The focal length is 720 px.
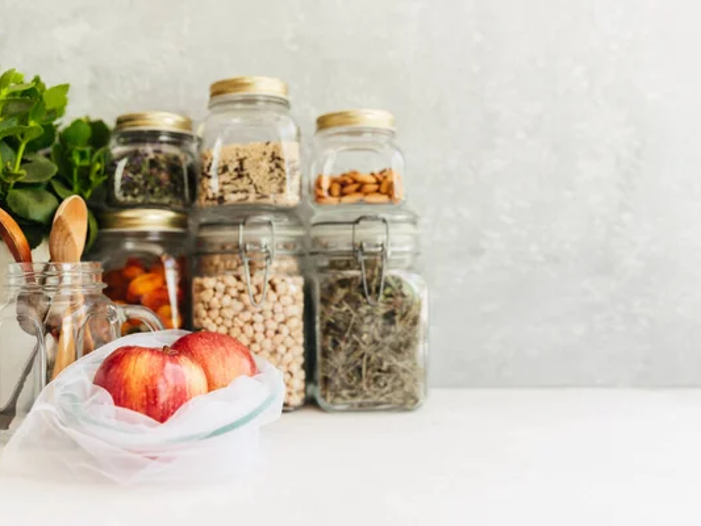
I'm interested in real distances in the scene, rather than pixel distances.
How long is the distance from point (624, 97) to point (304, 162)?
0.50 metres

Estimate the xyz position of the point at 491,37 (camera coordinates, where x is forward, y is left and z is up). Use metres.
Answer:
(1.11, -0.22, 0.35)

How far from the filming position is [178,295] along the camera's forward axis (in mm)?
992

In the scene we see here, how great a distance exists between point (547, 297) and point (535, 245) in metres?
0.08

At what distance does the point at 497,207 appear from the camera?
1.12 metres

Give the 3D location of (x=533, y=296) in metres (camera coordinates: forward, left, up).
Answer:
(1.13, -0.28, -0.05)

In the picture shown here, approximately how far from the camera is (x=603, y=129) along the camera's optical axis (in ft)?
3.67

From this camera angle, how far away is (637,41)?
44.0 inches

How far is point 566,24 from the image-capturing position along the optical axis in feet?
3.66

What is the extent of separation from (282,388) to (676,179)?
0.73 m

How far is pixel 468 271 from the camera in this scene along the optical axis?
1.12 m

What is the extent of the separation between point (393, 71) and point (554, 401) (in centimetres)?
55

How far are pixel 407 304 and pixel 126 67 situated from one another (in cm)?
58

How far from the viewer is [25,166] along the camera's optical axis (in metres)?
0.93

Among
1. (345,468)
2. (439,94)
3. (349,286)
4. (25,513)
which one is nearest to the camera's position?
(25,513)

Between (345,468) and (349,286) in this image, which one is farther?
(349,286)

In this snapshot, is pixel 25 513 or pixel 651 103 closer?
pixel 25 513

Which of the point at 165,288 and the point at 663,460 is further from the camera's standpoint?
the point at 165,288

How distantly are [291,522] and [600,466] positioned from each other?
13.2 inches

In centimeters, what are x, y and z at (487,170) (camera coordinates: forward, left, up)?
(112, -21, 14)

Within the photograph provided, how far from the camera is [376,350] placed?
937mm

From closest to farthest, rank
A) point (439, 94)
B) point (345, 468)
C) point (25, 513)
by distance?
point (25, 513)
point (345, 468)
point (439, 94)

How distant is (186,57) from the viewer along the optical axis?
1110mm
